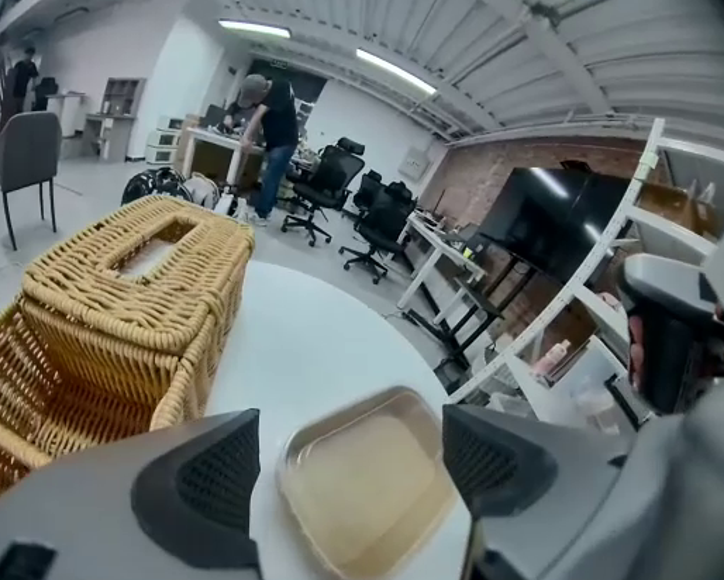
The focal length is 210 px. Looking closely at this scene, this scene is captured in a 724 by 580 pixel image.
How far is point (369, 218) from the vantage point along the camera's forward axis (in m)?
2.360

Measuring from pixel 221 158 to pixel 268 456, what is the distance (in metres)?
2.725

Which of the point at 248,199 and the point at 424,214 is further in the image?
the point at 424,214

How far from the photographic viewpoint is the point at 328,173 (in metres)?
2.328

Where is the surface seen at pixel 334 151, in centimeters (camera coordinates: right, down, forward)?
(-29.8, -162.1, 224.6)

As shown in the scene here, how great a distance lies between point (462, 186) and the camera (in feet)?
10.043

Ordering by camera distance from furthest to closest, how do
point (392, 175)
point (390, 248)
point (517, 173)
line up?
point (392, 175)
point (390, 248)
point (517, 173)

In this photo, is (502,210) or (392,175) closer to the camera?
(502,210)

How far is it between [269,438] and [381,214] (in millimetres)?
2453

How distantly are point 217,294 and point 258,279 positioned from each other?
204 millimetres

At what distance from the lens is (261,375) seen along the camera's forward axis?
0.197 metres

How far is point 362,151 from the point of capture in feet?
7.712

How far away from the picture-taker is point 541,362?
71.2cm

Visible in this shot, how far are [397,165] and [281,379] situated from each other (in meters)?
5.081

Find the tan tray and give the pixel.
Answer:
(365,497)

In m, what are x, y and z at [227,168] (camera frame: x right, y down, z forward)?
(-1.492, -1.418, 1.990)

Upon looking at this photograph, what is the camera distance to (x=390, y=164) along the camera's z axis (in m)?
4.311

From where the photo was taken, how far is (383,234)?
8.132 feet
